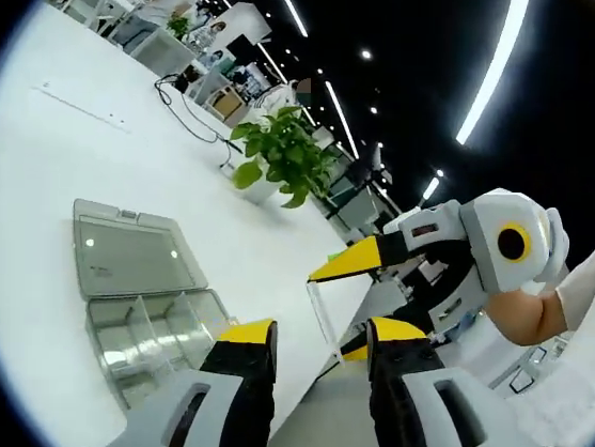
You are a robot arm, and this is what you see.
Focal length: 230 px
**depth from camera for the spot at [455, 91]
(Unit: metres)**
2.07 m

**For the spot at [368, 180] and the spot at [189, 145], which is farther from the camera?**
the spot at [368, 180]

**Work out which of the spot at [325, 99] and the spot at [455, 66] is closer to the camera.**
the spot at [455, 66]

